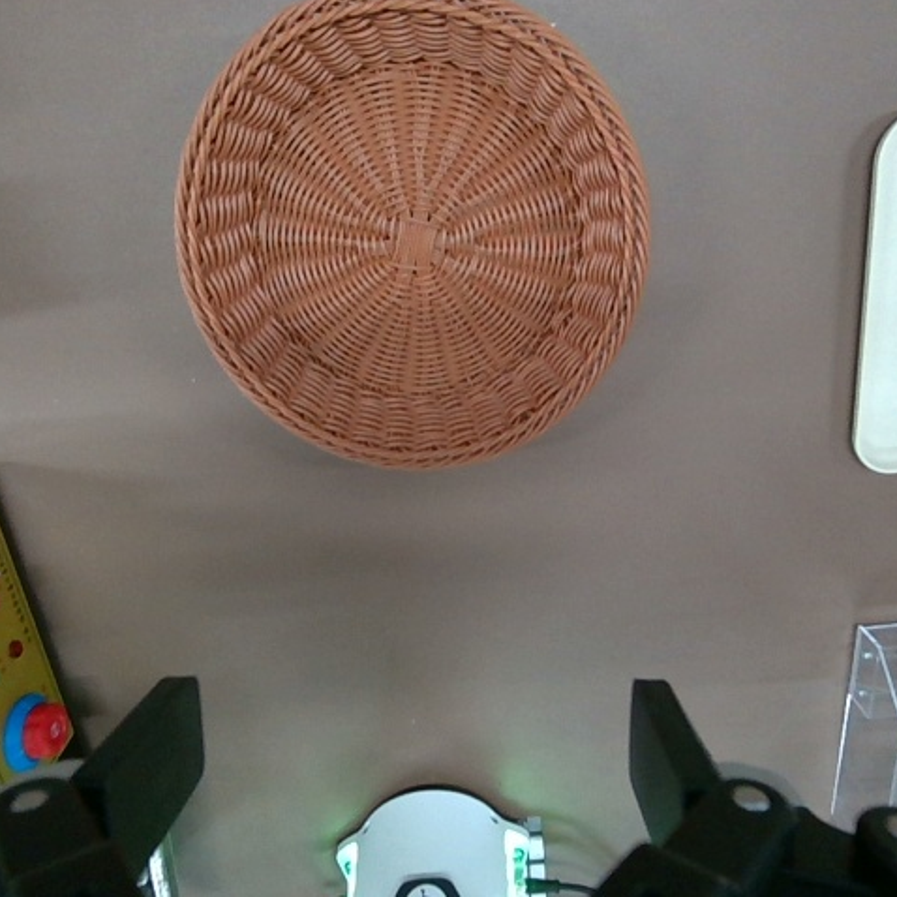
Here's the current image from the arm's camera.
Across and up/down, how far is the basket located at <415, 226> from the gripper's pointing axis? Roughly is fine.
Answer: left by 26 mm / up by 150 mm
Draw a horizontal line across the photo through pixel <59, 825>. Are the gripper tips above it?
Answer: yes
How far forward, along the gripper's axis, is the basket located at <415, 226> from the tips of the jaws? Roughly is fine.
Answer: 351 mm
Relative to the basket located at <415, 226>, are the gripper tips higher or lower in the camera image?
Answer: lower
